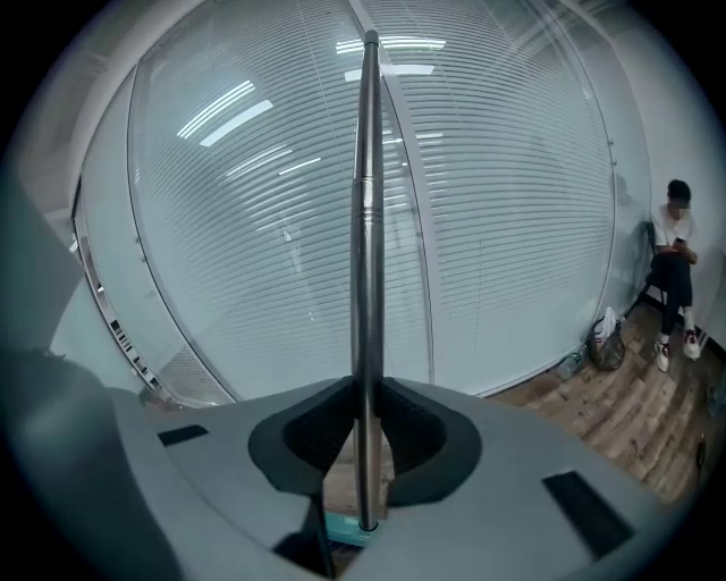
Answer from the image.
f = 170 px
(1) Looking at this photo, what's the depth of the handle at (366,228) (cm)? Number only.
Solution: 9.8
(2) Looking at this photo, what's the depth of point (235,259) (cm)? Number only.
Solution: 42.4
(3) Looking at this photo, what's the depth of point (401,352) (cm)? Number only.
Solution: 52.8
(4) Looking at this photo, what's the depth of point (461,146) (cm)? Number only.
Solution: 30.2
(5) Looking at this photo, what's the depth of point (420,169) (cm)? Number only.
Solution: 33.1
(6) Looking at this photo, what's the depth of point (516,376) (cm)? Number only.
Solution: 57.8
